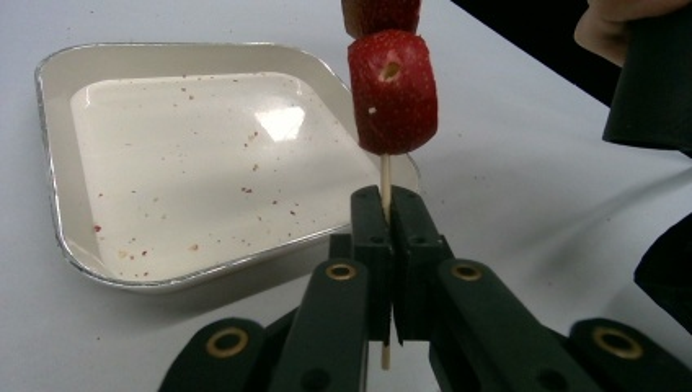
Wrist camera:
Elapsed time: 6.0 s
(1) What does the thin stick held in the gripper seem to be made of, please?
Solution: Wood or bamboo
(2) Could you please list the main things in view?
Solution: Skewered red fruit, tray, gripper, part of a hand
(3) I'd like to know which is nearer the camera: pixel <345, 93> or pixel <527, 265>.
Solution: The nearer one is pixel <527, 265>.
(4) How far back from the lens is pixel <555, 152>? (Unit: centimeters)
Solution: 27.8 centimeters from the camera.
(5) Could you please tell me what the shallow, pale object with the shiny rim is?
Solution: It is a shallow tray with some small crumbs in it.
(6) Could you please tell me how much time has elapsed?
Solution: The elapsed time is 6.0 seconds.
(7) How much further from the camera does pixel <475, 74> appear to be than the tray at <188, 164>? (Unit: centimeters)
Solution: Estimated 17.9 centimeters.
